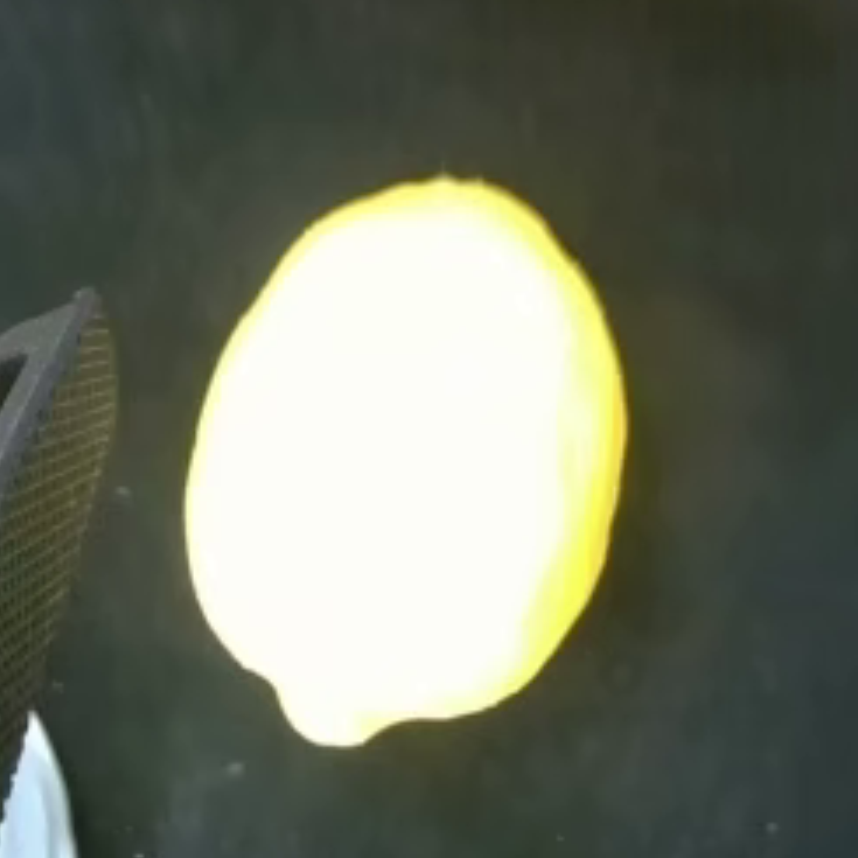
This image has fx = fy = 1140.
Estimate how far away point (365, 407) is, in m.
0.165
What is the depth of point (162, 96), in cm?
20.2
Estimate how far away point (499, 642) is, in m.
0.166
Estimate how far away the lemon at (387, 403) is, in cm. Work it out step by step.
Real size ≈ 7.8 cm
Edge pixels: (334, 209), (472, 713)
Apparent size = √((472 − 334)² + (713 − 209)²) = 523 px
Distance = focal length × real size ÷ apparent size = 1140 × 7.8 ÷ 523 = 17.0 cm
